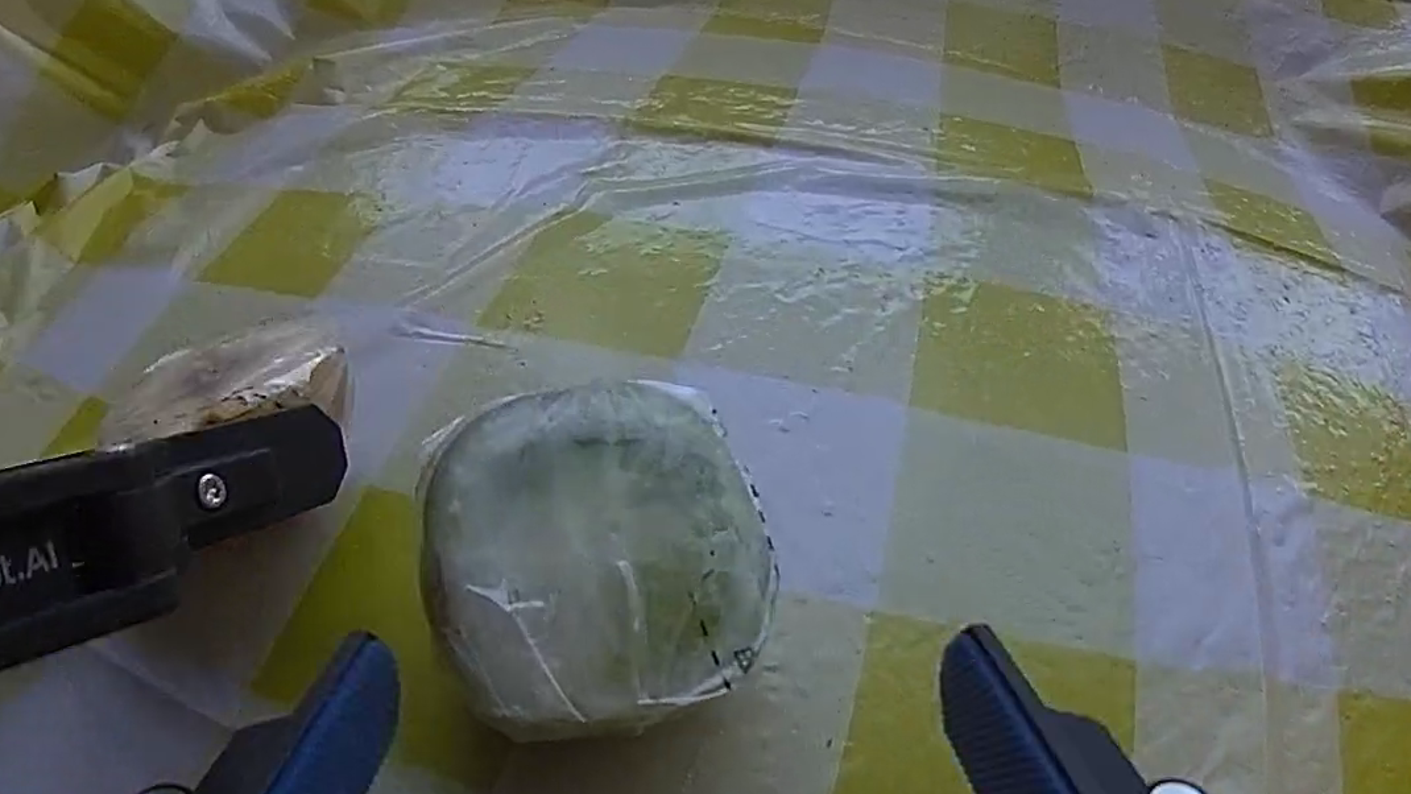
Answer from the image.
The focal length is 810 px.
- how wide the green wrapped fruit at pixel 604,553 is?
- Best guess: 6 centimeters.
